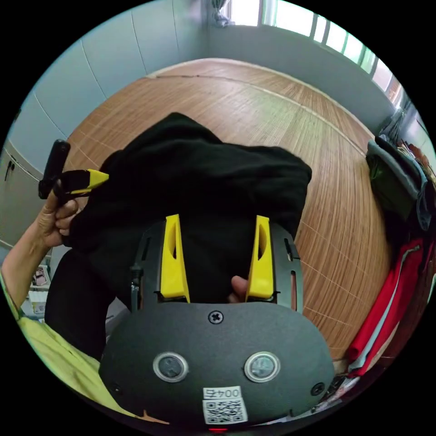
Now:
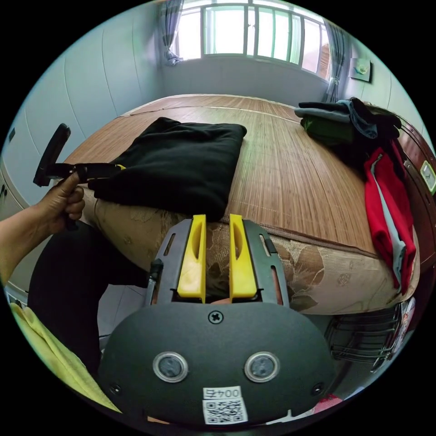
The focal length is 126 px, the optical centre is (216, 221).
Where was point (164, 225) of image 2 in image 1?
hidden
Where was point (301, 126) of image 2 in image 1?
[367, 166]
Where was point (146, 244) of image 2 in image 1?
hidden
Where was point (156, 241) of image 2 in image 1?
hidden
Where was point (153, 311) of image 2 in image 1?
on the gripper
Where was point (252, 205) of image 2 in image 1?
hidden
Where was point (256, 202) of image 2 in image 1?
hidden
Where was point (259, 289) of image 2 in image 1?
on the gripper
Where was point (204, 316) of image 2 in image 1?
on the gripper
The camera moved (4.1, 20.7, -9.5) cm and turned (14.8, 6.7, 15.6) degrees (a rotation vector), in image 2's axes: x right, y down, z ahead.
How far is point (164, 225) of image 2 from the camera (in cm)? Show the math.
Same point in image 1: hidden, so can't triangulate
Depth by eye ≈ 19.5 cm
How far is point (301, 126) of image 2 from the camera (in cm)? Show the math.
Same point in image 1: (367, 166)
Lens distortion: too large to triangulate
Depth by eye ≈ 48.6 cm
